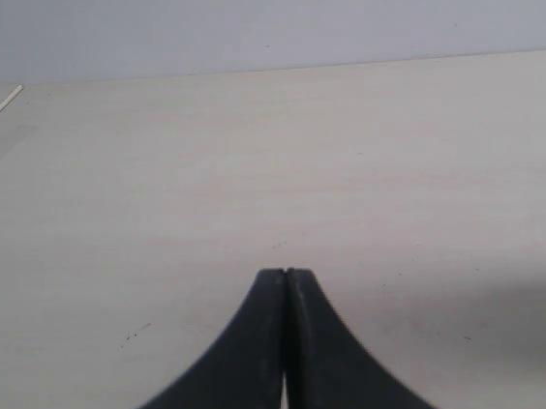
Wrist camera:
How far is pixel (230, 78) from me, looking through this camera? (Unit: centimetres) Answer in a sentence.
Along the camera's viewing axis, pixel (230, 78) is 65.1 centimetres out.
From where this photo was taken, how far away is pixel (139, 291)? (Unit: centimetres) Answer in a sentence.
Relative to the camera, pixel (139, 291) sits at a depth of 35.8 centimetres.
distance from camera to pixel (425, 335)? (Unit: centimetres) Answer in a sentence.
In this image, the depth of pixel (425, 335) is roughly 30.8 centimetres.
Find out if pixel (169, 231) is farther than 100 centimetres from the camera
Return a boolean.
false
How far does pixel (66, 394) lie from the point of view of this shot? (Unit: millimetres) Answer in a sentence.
Pixel (66, 394) has a depth from the camera of 300 millimetres.
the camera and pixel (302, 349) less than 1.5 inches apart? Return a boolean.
false
